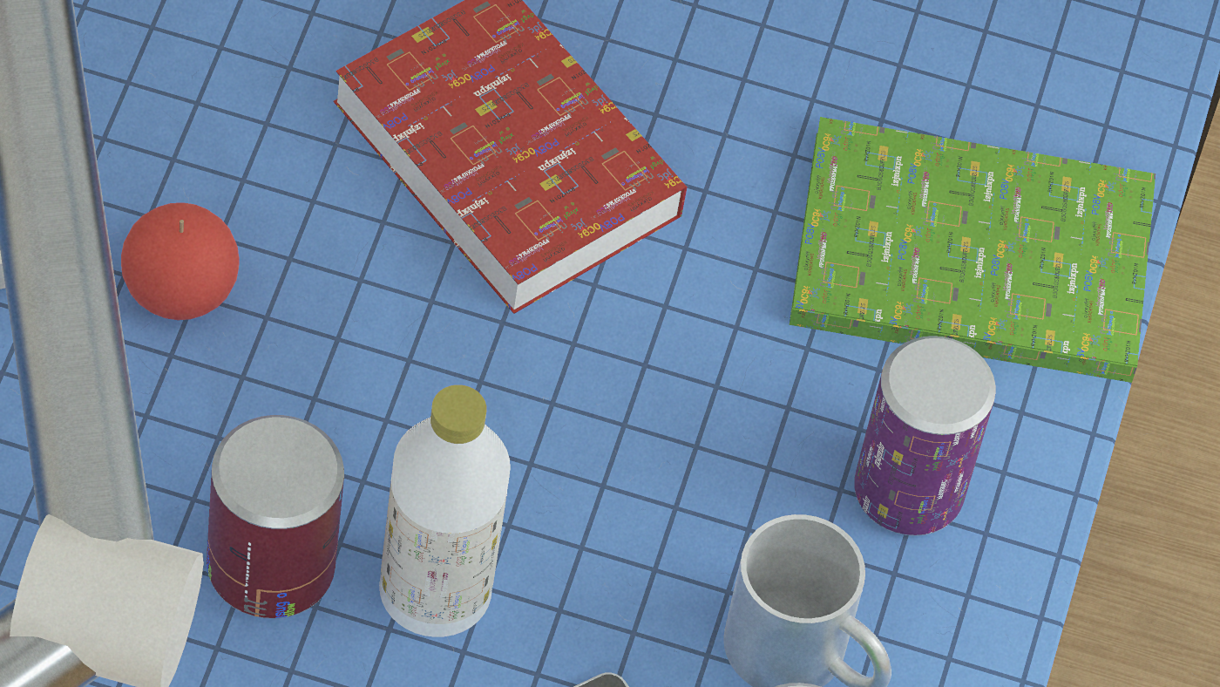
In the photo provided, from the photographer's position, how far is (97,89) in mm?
3079

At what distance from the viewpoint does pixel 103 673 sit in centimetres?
258.9

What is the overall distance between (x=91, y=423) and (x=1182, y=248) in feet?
4.811

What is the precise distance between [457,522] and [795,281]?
356 millimetres

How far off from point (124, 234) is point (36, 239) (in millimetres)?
378

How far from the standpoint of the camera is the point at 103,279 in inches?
104.28

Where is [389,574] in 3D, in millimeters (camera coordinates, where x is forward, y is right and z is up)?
(2867, -125, -131)

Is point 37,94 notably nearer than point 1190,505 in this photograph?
Yes

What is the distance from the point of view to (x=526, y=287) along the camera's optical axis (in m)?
3.008

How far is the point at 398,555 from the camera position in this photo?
2.840 m

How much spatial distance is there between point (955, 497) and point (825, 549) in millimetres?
100

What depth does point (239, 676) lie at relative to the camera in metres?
2.868

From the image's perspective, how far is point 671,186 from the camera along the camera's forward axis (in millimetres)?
3040

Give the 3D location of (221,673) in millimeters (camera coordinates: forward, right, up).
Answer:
(2868, -221, -188)

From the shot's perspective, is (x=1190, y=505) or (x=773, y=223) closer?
(x=773, y=223)

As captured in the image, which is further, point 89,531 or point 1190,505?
point 1190,505

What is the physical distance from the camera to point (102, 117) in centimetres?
306.8
